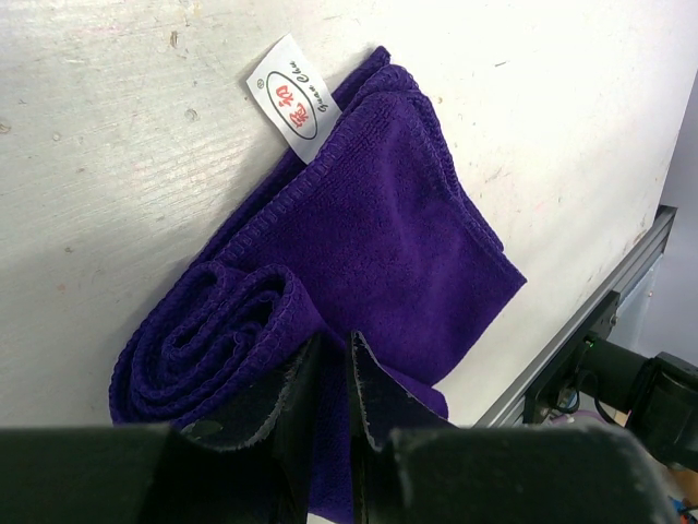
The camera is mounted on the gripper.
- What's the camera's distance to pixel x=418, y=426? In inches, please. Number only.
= 2.9
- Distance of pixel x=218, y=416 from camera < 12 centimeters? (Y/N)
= Y
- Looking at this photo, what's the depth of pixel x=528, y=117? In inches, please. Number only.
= 9.5
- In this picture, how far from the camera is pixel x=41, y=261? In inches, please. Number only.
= 4.1
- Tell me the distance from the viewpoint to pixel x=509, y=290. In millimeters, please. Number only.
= 214
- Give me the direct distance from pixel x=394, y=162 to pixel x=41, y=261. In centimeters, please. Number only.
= 10.8
